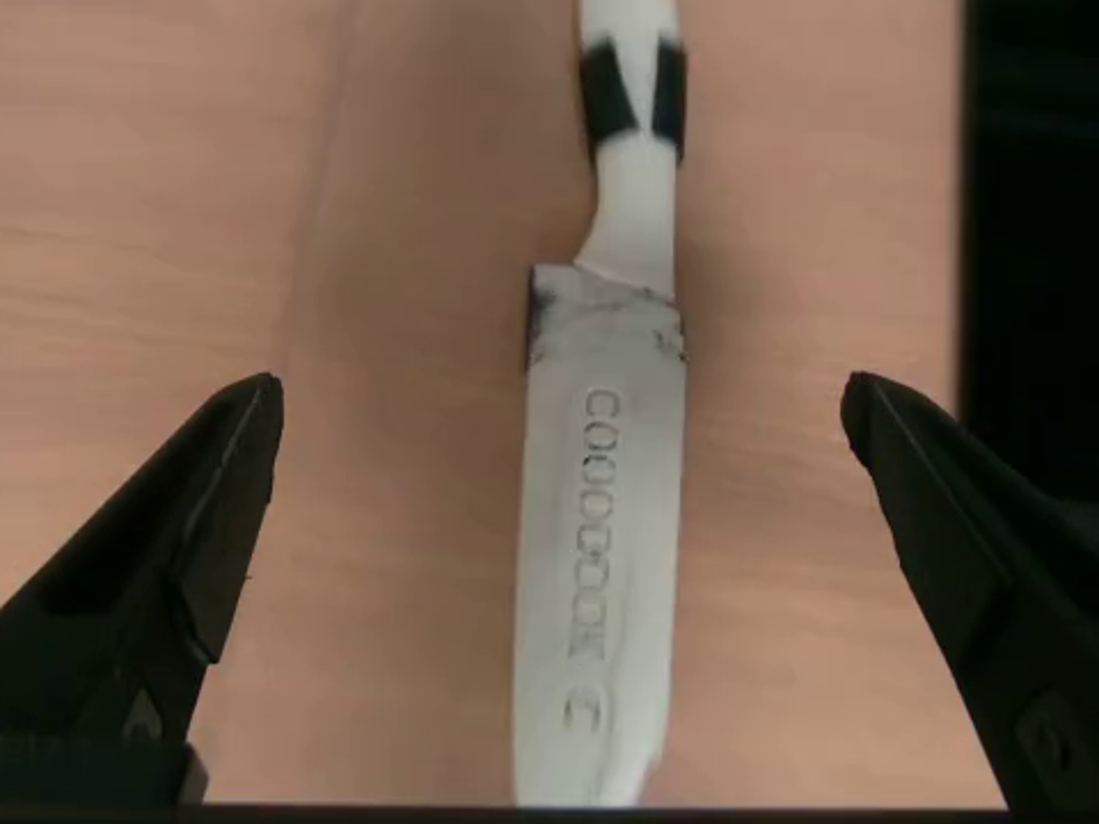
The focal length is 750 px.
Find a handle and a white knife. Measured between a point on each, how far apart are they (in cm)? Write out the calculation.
Handle: at (635, 58), depth ≈ 20.7 cm
White knife: at (610, 374), depth ≈ 18.1 cm
Offset in the image plane ≈ 9.0 cm
Depth offset = 20.7 - 18.1 = 2.6 cm
Total distance = sqrt(offset in the image plane^2 + depth offset^2) = sqrt(9.0^2 + 2.6^2) = 9.4 cm
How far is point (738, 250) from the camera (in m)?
0.21
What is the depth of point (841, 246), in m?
0.21
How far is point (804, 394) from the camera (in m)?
0.20
